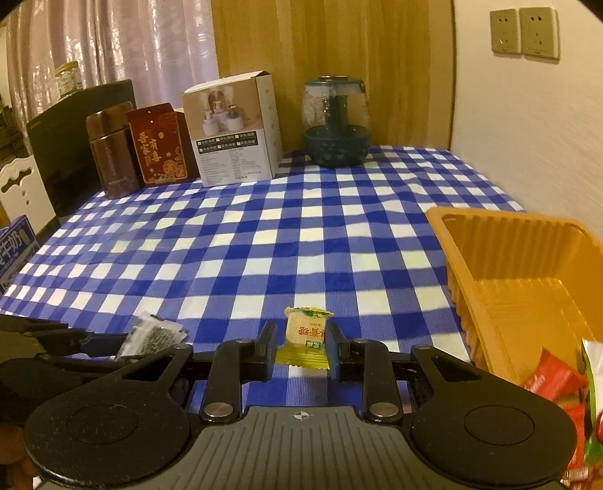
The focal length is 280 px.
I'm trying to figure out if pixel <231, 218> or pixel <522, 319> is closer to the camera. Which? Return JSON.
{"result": "pixel <522, 319>"}
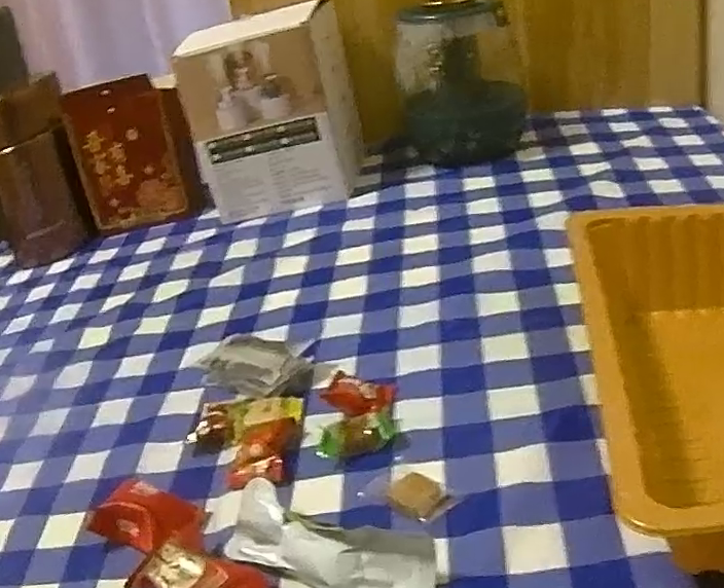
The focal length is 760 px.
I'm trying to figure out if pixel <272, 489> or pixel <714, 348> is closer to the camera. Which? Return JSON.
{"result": "pixel <272, 489>"}
